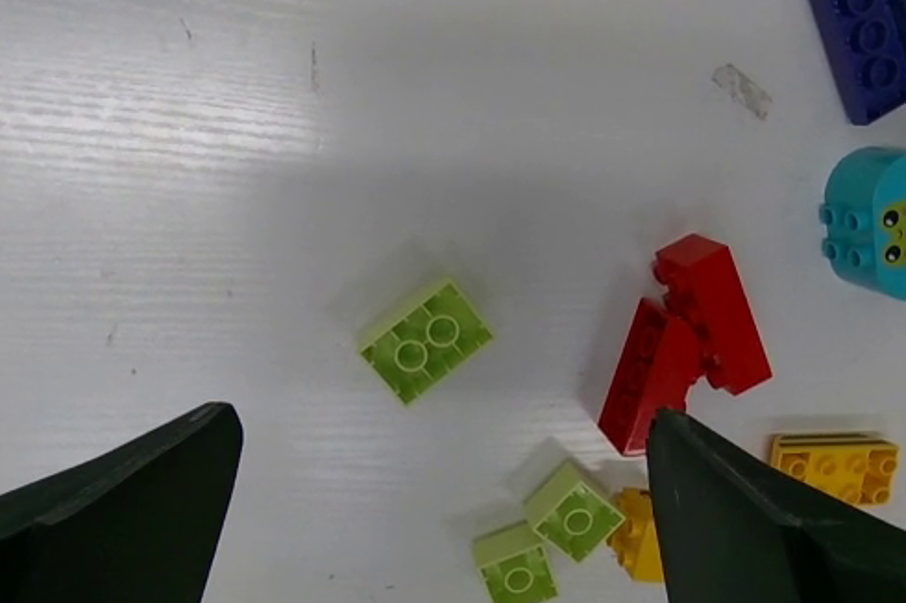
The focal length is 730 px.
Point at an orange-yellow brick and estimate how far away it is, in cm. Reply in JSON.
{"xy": [635, 542], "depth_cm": 32.8}
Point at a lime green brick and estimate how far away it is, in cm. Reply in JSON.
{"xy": [413, 348], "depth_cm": 29.1}
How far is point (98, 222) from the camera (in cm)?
27.5
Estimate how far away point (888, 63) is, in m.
0.296
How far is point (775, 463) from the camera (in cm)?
34.0
